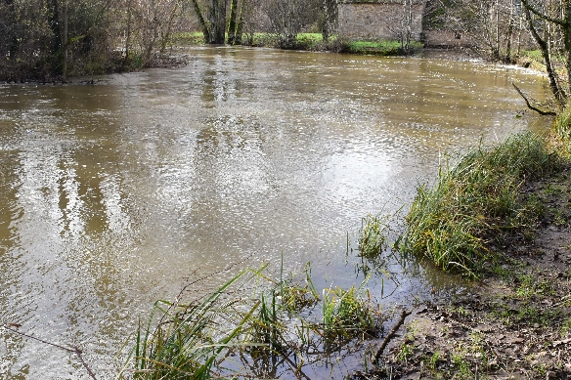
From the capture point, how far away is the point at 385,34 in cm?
3738

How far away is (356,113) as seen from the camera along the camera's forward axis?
14.7 m

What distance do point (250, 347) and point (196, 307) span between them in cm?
80

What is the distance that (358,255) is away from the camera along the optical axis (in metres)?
6.31

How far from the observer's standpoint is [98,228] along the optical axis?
710 centimetres

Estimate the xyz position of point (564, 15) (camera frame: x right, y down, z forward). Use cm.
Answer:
(440, -276, 1023)

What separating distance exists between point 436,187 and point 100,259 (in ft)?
11.5

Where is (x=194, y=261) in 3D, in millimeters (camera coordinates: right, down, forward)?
(-824, 646, 6140)

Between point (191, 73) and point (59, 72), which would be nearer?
point (59, 72)

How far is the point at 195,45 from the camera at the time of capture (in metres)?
39.2

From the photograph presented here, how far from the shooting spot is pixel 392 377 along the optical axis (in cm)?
408

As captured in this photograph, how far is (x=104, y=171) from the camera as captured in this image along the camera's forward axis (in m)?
9.36

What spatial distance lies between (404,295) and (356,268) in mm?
671

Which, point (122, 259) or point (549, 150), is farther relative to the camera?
point (549, 150)

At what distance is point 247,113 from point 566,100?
646 centimetres

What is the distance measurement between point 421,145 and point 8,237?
6942 mm

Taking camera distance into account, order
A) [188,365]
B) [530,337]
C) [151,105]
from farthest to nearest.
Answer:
1. [151,105]
2. [530,337]
3. [188,365]

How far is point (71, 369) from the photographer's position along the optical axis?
440 cm

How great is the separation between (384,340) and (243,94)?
540 inches

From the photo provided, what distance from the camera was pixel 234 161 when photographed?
32.8ft

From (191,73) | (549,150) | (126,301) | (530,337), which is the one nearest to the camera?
(530,337)

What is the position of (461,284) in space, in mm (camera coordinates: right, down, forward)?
(1487, 803, 5597)

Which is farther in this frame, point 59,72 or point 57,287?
point 59,72
